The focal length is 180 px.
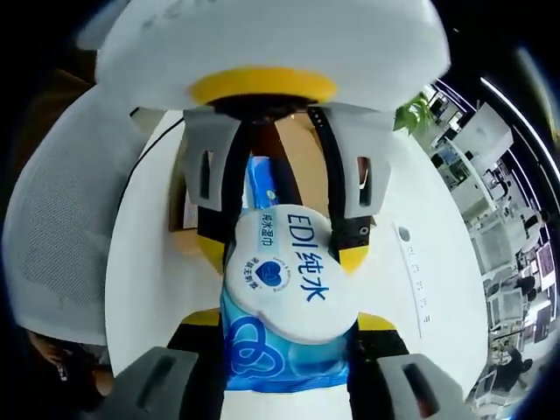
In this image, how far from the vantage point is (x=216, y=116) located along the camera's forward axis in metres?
0.070

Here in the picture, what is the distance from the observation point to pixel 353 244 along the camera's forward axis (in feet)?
0.350

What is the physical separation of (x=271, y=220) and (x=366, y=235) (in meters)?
0.061

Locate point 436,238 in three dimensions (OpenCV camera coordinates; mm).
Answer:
(447, 39, 425)

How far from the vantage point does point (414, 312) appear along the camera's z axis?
0.944ft

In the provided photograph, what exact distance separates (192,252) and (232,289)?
16.6 centimetres

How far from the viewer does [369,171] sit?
3.16 inches

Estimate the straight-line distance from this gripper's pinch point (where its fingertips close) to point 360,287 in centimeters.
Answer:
19.8

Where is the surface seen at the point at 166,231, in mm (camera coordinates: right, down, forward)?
(-185, 9, 238)

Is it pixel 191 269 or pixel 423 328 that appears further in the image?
pixel 423 328

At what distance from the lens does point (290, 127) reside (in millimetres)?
360

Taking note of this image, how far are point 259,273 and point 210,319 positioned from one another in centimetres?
3.7

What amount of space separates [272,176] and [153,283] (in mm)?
239

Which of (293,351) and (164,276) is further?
(164,276)

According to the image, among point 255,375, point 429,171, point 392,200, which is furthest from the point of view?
point 429,171

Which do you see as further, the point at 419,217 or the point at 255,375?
the point at 419,217

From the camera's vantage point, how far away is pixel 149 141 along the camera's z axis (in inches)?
12.10

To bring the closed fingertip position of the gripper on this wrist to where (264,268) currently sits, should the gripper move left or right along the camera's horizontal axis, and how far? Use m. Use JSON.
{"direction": "left", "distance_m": 0.024}

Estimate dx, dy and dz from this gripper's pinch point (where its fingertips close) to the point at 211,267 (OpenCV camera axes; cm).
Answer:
(-11.8, 0.3, 10.9)

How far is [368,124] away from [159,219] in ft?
0.981

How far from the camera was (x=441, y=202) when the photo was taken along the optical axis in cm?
55.3

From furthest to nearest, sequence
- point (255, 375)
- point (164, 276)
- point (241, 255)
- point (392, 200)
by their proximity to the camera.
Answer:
point (392, 200)
point (164, 276)
point (241, 255)
point (255, 375)

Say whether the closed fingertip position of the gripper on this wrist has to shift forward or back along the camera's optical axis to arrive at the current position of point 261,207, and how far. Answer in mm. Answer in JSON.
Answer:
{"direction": "forward", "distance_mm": 106}

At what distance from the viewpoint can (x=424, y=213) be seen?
0.461 m

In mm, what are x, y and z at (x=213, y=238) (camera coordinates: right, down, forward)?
(-50, 9, 115)

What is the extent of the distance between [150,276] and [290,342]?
233 mm

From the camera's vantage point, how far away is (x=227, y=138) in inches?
3.03
